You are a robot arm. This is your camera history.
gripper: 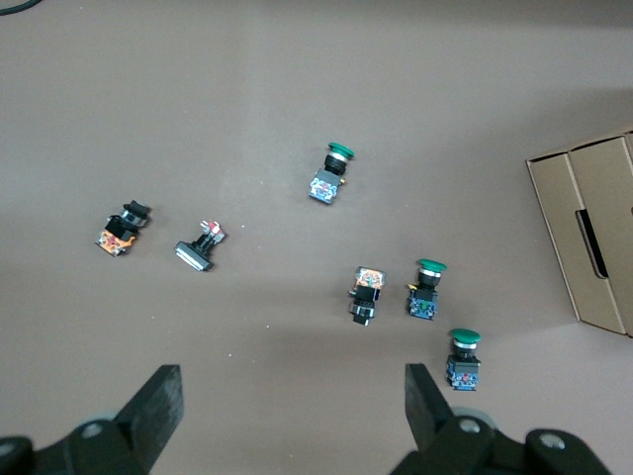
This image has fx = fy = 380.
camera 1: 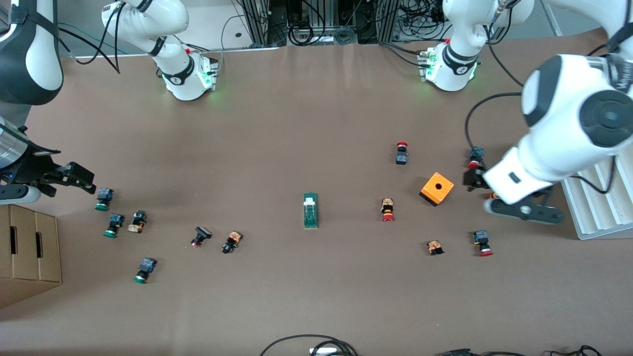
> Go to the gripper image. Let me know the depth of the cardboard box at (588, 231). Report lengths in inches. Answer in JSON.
{"answer_in": 18.0}
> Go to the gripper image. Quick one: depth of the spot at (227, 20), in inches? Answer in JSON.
{"answer_in": 20.6}
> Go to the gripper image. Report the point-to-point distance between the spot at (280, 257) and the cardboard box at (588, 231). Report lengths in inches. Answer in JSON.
{"answer_in": 15.3}
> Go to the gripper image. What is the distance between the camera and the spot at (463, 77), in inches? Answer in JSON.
{"answer_in": 20.8}
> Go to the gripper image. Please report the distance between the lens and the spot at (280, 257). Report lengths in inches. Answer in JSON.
{"answer_in": 21.0}
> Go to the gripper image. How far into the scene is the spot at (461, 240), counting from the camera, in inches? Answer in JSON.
{"answer_in": 21.1}
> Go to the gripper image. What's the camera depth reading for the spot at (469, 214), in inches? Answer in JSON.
{"answer_in": 21.0}
